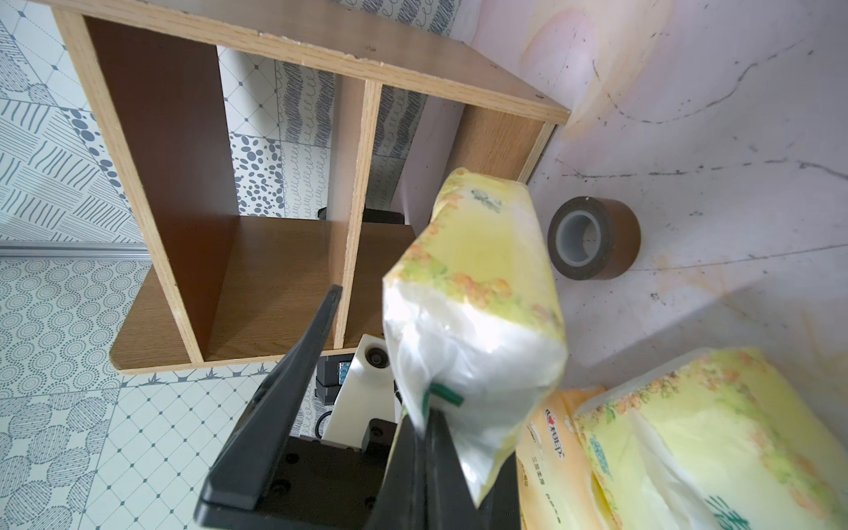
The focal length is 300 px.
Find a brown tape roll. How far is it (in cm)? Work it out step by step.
Position in the image: (593, 256)
Edges: (594, 198), (594, 278)
Span in the image = 278 − 198 = 80 px
Physical span ≈ 5.1 cm
Depth = focal length × physical span ÷ span in the image = 300 × 5.1 ÷ 80 = 19.1 cm
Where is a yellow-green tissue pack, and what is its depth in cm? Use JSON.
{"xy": [708, 448], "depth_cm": 12.6}
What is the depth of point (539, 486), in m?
0.219
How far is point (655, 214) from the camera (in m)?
0.190
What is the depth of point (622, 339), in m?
0.209
